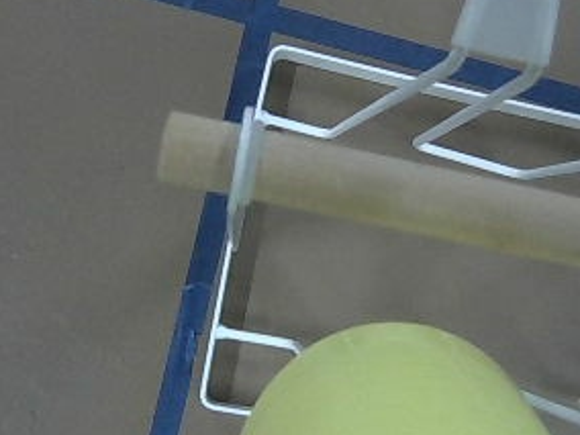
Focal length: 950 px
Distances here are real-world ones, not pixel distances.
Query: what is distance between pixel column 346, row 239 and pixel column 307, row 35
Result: 77 millimeters.
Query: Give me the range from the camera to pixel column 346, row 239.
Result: 348 millimeters.
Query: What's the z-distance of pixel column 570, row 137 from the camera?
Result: 355 millimeters.
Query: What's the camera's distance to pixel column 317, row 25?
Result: 355 millimeters.
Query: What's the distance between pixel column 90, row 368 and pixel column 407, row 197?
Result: 198 millimeters.
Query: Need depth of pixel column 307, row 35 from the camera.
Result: 355 millimeters.
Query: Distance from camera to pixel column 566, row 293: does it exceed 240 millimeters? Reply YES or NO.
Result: YES.
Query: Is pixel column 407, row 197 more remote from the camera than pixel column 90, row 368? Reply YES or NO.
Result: NO.
